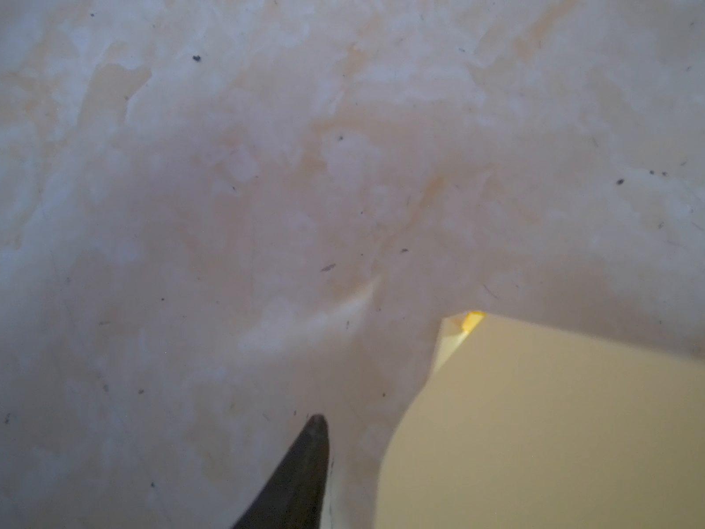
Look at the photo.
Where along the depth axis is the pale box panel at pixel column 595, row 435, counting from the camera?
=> about 4.1 in
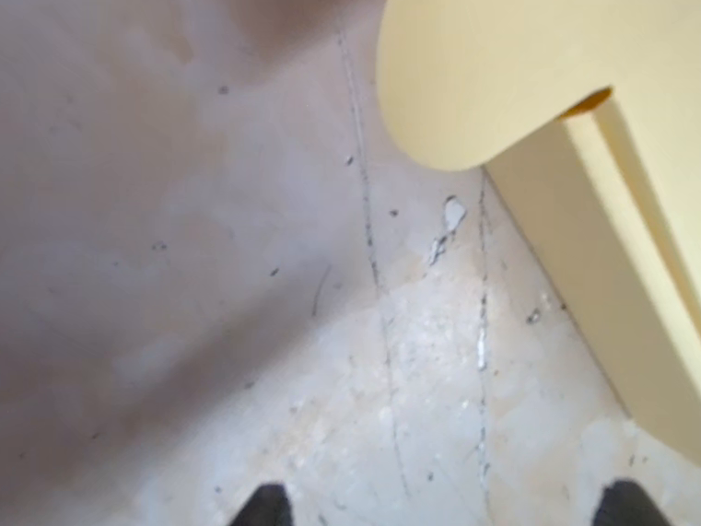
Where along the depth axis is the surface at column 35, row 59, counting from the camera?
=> about 4.5 in
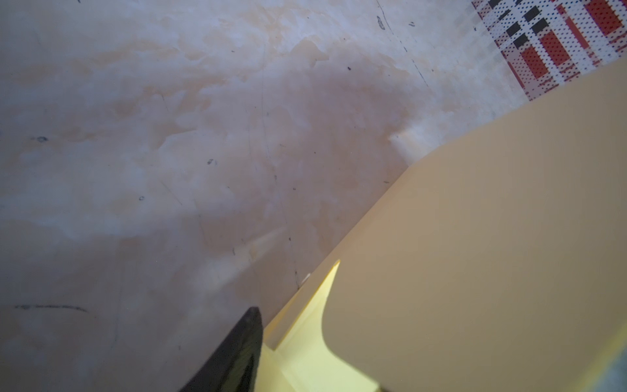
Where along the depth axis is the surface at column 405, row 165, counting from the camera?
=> about 8.9 in
